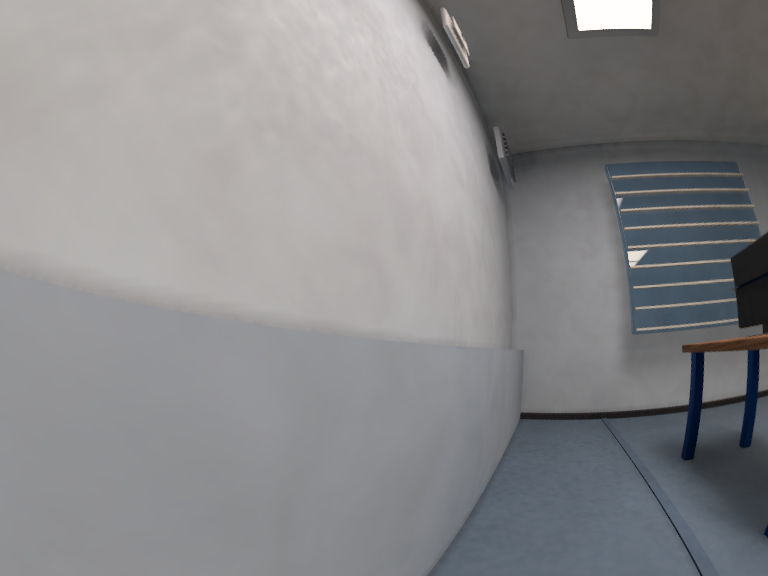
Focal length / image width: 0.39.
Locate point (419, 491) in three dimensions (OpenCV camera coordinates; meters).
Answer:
(0.081, 0.466, 0.569)

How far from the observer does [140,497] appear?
140 mm

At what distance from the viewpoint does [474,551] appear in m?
0.71

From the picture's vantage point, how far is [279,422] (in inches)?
11.20

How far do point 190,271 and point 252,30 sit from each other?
19.19 inches

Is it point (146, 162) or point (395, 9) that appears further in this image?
point (395, 9)

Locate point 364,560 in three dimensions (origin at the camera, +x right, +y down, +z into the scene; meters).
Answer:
(-0.035, 0.486, 0.373)

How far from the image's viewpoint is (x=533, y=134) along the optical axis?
2971 millimetres

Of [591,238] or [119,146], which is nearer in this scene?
[119,146]

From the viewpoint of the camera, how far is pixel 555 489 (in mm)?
1093

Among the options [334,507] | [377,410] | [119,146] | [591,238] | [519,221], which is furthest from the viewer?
[519,221]

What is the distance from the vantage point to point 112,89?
0.21m

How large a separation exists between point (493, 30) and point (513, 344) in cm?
312.1

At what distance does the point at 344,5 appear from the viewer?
0.66 m

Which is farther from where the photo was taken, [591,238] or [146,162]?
[591,238]

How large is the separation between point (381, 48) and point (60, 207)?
109.5 cm

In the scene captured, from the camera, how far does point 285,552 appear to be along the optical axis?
249 millimetres

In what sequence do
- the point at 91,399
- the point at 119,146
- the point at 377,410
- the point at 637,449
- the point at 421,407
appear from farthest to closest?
the point at 637,449
the point at 421,407
the point at 377,410
the point at 119,146
the point at 91,399

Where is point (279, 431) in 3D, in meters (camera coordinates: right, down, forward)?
(-0.113, 0.155, 0.282)

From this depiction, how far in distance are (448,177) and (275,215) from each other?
107.7cm

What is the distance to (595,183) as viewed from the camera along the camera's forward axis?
2.79 meters

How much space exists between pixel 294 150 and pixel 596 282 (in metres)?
3.28

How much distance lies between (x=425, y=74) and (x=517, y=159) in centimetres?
269.5
